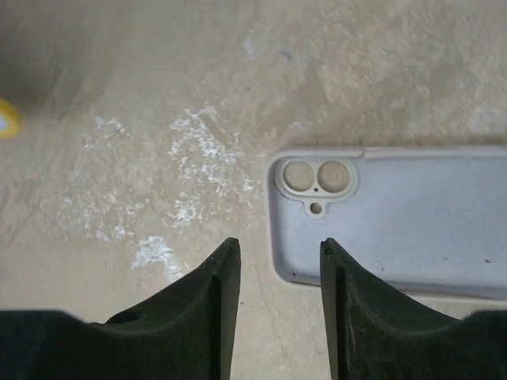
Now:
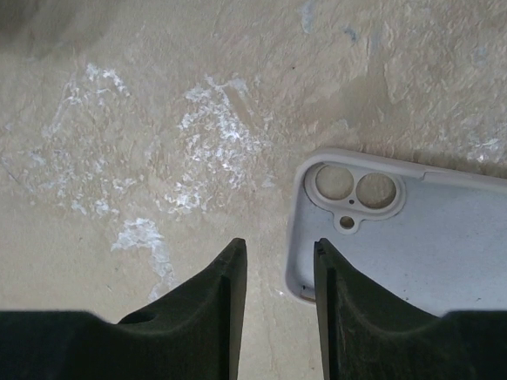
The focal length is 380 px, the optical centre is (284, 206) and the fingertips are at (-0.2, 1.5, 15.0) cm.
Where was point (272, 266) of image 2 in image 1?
[264, 260]
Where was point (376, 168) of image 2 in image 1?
[327, 156]
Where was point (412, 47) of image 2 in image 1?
[335, 55]
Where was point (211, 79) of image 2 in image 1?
[188, 110]
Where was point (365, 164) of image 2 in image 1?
[317, 154]
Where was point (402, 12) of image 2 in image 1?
[321, 30]
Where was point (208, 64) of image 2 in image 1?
[184, 99]
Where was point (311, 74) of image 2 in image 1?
[263, 91]
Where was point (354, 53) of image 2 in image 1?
[292, 68]
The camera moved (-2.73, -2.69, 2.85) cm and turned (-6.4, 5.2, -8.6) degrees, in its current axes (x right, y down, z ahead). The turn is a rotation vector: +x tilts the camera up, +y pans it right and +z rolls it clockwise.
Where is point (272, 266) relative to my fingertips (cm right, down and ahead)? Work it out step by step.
Same point in image 1: (264, 260)
Lens distortion: small
Without the rotation = (264, 260) rotated by (6.4, -5.2, 8.6) degrees = (225, 211)
Parallax in y = 211 - 266 = -55 px
Pixels from centre = 211 - 206 = 5 px
Depth = (focal length * move down - pixels from centre * move ahead) / parallax = (380 * (-2.69) - 5 * 2.85) / (-55) = (-1022.2 - 14.25) / (-55) = -1036.45 / (-55) = 18.8 cm
Right of the camera = (x - centre x) * depth / focal length = (272 - 284) * 18.8 / 380 = -0.6 cm
Down from the camera = (y - centre y) * depth / focal length = (266 - 206) * 18.8 / 380 = 3.0 cm
Offset = (right, down, depth) - fingertips = (-0.6, 3.0, 18.8) - (-0.2, 1.5, 15.0) = (-0.4, 1.5, 3.8) cm
Would closing now pinch that exact spot? no
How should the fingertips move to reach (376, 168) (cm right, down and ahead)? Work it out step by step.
Same point in image 1: (327, 156)
Lens distortion: small
Without the rotation = (327, 156) rotated by (6.4, -5.2, 8.6) degrees = (303, 117)
Parallax in x = 303 - 376 = -73 px
Pixels from centre = 303 - 284 = 19 px
Depth = (focal length * move right - pixels from centre * move ahead) / parallax = (380 * (-2.73) - 19 * 2.85) / (-73) = (-1037.4 - 54.15) / (-73) = -1091.55 / (-73) = 15.0 cm
Right of the camera = (x - centre x) * depth / focal length = (376 - 284) * 15.0 / 380 = 3.6 cm
Down from the camera = (y - centre y) * depth / focal length = (168 - 206) * 15.0 / 380 = -1.5 cm
Offset = (right, down, depth) - fingertips = (3.6, -1.5, 15.0) - (-0.2, 1.5, 15.0) = (3.8, -3.0, 0.0) cm
Would closing now pinch that exact spot? no
